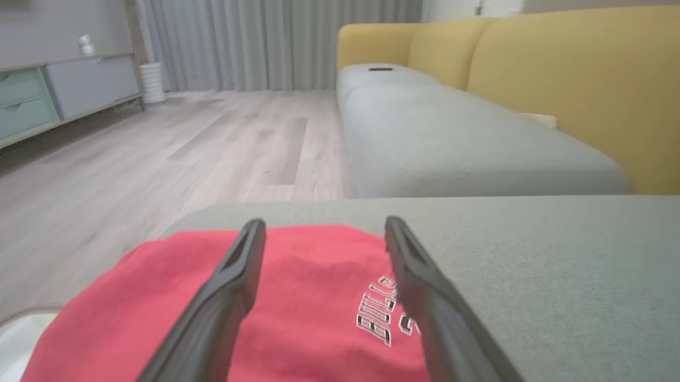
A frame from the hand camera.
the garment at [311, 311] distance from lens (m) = 0.19
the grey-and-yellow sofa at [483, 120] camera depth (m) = 0.88
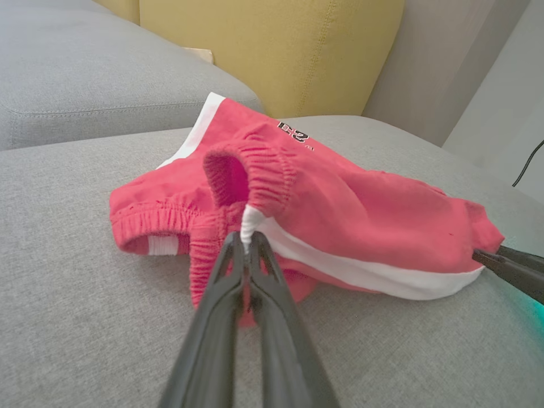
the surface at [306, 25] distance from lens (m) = 0.63
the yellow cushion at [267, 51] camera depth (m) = 0.72
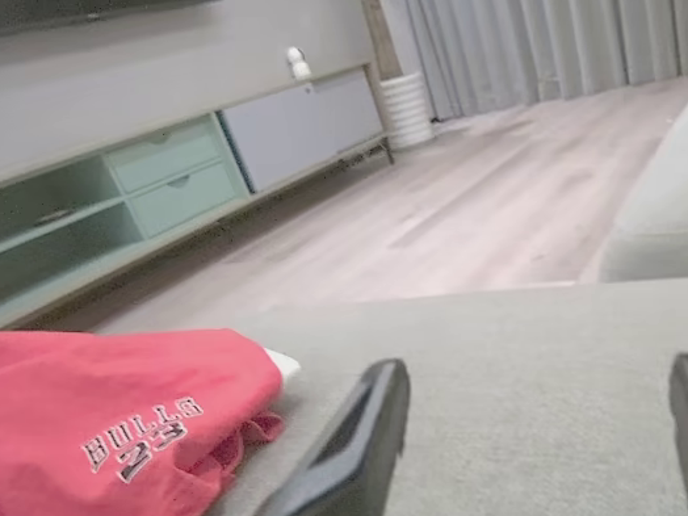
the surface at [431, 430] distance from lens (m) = 0.32
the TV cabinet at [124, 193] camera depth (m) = 2.33
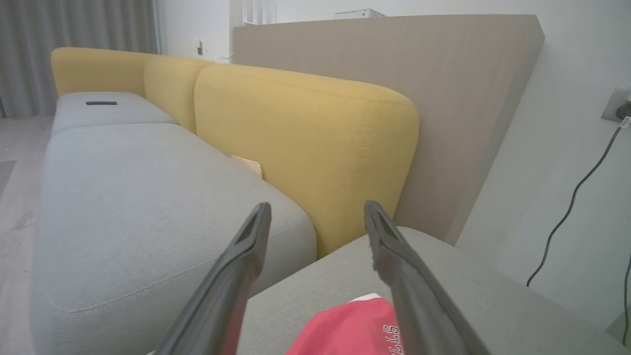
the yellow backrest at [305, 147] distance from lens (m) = 0.70
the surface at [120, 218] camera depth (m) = 0.49
